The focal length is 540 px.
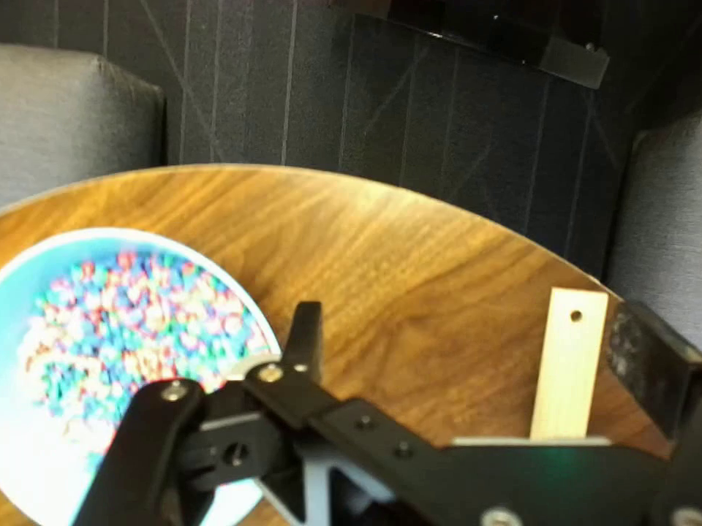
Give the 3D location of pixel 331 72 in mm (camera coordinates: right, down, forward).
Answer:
(-46, -462, 1304)

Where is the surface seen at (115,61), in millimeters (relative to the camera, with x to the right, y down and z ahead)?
(-592, -507, 1368)

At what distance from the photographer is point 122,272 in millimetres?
324

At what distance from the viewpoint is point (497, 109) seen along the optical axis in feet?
4.16

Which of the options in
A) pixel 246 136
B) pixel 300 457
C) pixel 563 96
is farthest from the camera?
pixel 246 136

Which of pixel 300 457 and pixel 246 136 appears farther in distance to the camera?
pixel 246 136

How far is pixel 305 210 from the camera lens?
31.6 centimetres

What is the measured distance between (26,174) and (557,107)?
113.0cm

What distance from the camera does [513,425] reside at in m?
0.32

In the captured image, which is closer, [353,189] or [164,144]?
[353,189]

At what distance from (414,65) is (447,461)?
1301mm

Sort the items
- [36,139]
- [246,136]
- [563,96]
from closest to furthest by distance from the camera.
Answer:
[36,139] → [563,96] → [246,136]

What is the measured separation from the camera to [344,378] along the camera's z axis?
0.33m

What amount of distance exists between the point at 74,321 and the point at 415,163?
1.07m

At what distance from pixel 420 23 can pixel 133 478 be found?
1.32 meters

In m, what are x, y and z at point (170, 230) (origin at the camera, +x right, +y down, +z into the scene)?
(-0.109, -0.020, 0.328)

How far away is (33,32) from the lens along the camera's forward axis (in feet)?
4.52

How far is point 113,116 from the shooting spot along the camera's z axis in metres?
1.07

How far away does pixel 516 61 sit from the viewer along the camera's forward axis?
1244 mm

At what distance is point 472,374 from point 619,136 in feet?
3.76

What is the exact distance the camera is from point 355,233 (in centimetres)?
31.5

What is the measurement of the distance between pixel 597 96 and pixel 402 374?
1.16 meters

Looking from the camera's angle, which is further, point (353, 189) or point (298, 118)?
point (298, 118)
